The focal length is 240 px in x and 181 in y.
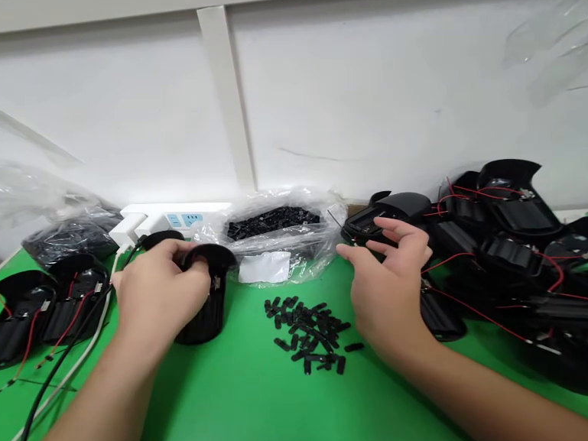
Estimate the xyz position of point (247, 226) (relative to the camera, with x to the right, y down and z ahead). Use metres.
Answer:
(-0.073, 0.014, 0.368)

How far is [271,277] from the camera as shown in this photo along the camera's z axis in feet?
1.028

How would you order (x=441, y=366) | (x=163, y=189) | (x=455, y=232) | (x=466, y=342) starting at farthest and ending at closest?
(x=163, y=189) > (x=455, y=232) > (x=466, y=342) > (x=441, y=366)

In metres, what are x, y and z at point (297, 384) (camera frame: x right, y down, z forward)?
(0.003, 0.208, 0.216)

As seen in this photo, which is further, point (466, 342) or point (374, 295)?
point (466, 342)

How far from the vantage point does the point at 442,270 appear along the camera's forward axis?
0.306 m

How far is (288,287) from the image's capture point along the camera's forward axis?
306 millimetres

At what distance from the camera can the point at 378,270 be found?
0.650 ft

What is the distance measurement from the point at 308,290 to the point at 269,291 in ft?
0.165

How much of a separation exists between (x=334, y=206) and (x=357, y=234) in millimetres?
58

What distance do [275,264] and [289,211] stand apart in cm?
13.1

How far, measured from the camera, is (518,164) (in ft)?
1.188

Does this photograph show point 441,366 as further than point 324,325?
No

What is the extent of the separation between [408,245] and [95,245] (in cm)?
39.7

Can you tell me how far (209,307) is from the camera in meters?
0.248

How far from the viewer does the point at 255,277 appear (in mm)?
313

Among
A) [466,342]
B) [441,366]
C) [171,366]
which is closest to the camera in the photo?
[441,366]

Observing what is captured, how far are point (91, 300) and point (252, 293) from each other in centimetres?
20.0

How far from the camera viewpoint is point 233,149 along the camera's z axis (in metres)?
0.314

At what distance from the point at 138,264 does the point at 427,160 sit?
41.6cm

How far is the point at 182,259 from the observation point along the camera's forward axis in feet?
0.715

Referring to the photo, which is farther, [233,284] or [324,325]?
[233,284]

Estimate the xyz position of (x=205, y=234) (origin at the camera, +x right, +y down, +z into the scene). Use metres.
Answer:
(-0.110, 0.023, 0.287)
